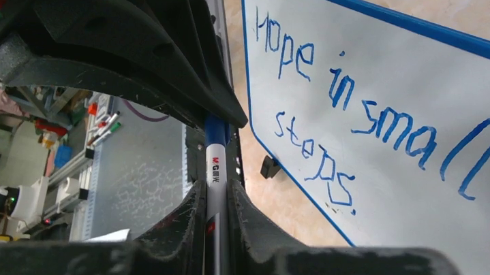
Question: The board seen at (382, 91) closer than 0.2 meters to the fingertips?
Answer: yep

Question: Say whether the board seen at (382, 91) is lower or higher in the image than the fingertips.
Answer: higher

